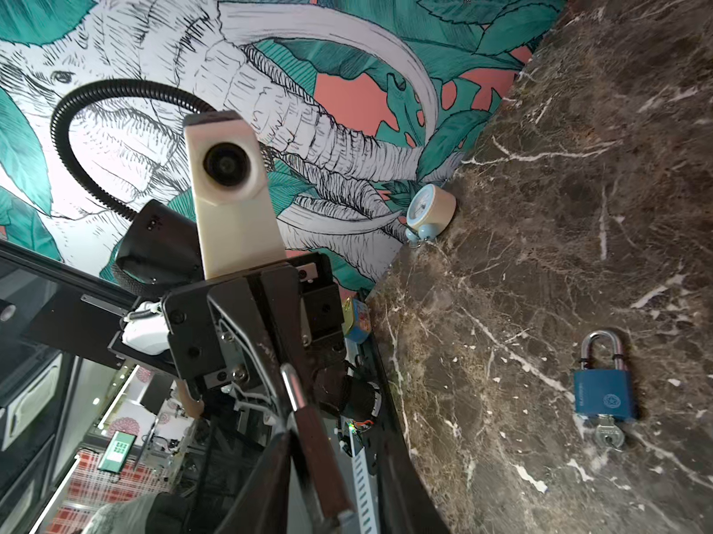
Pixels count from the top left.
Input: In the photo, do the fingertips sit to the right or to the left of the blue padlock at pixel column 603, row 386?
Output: Left.
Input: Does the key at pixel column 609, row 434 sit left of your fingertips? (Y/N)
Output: N.
